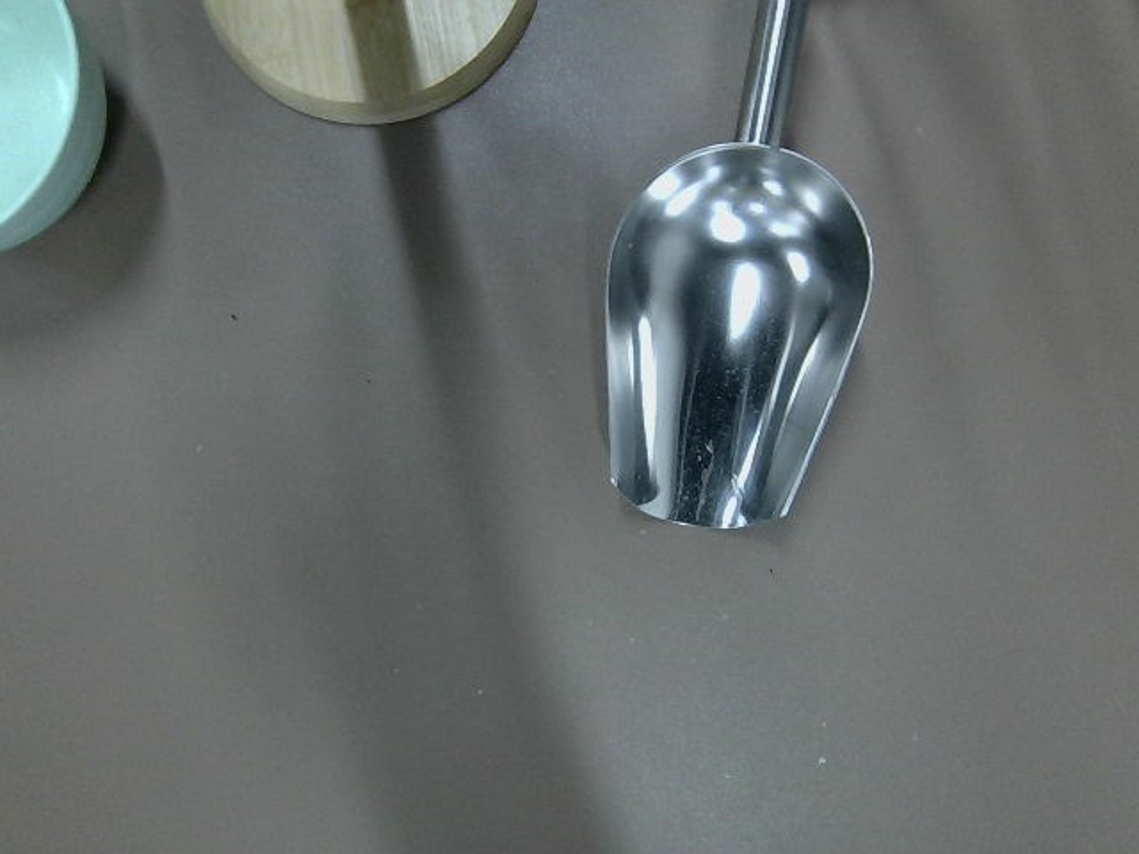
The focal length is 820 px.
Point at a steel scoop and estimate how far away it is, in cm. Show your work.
Location: (741, 262)
Endpoints: (609, 264), (871, 264)
Size in pixels = 871 - 609 = 262 px
Physical size ≈ 9.5 cm
Depth = focal length × physical size / size in pixels = 820 × 9.5 / 262 = 29.7 cm
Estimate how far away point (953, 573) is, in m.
0.335
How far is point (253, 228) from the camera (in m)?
0.353
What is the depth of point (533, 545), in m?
0.343
